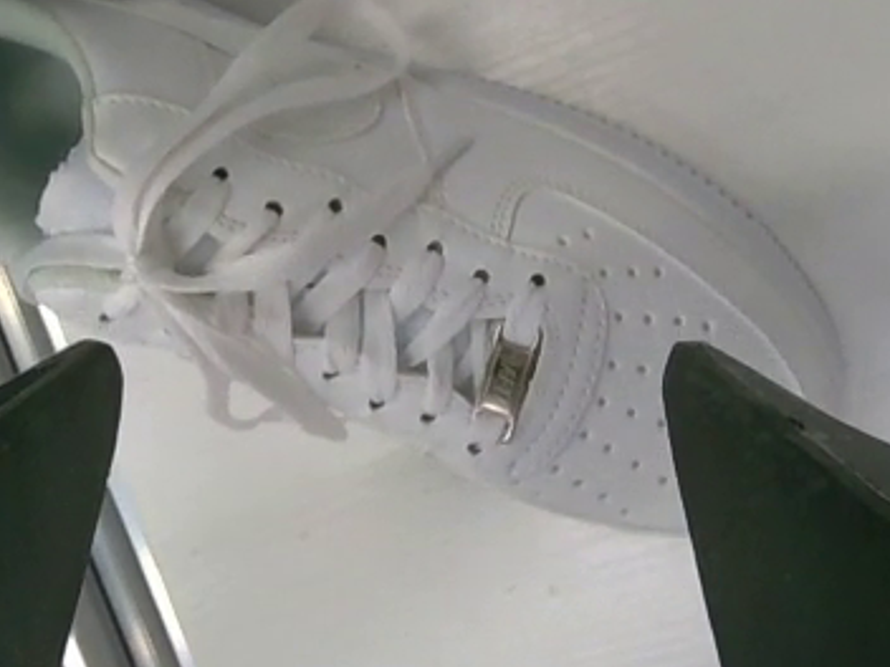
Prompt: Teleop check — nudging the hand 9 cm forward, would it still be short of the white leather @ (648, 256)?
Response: no

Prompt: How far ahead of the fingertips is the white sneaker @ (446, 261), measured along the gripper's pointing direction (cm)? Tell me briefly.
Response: Along the tool axis, the white sneaker @ (446, 261) sits beyond the tool tip by 6.3 cm.

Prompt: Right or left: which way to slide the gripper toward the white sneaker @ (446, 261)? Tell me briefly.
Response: To reach the white sneaker @ (446, 261), the hand has to go right.

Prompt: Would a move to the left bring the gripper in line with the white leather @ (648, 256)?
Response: no

